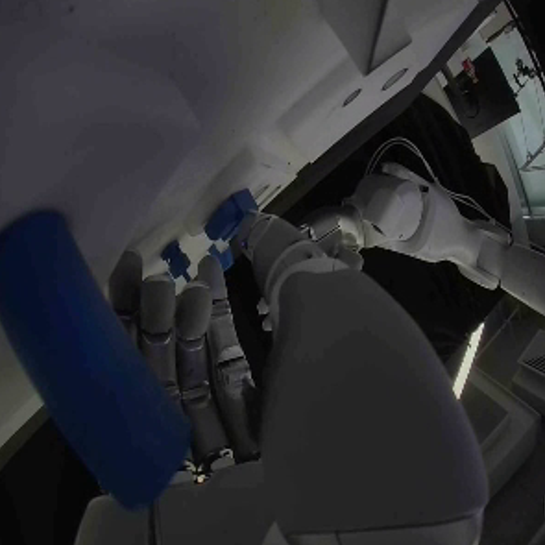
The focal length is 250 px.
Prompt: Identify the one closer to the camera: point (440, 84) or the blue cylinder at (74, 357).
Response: blue cylinder at (74, 357)

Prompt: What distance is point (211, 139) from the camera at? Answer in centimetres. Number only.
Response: 8.9

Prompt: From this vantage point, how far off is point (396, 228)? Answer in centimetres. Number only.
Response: 34.4

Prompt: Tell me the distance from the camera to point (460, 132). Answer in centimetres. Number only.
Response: 107.4

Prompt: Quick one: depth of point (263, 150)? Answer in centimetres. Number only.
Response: 13.3

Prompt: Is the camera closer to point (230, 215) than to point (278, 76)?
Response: no

